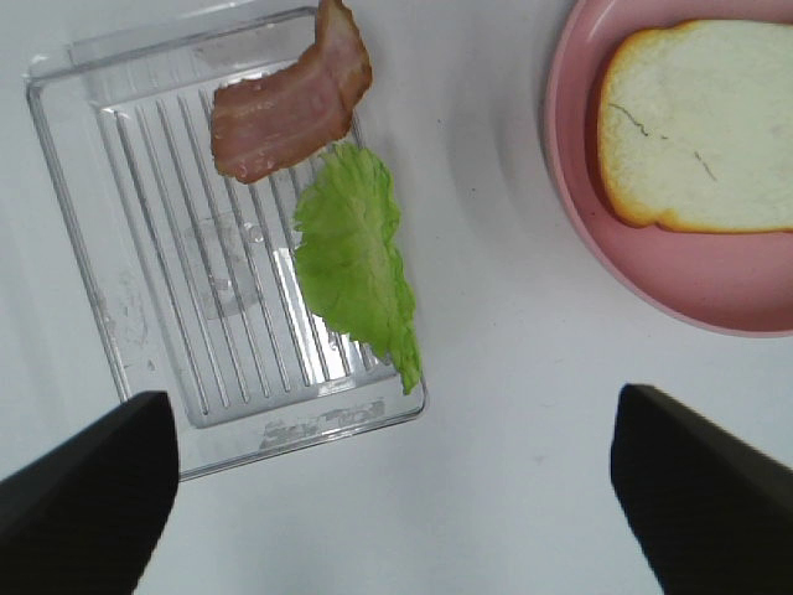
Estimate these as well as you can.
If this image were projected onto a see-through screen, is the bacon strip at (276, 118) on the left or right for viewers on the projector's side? left
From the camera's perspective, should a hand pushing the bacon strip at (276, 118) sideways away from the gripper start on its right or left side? right
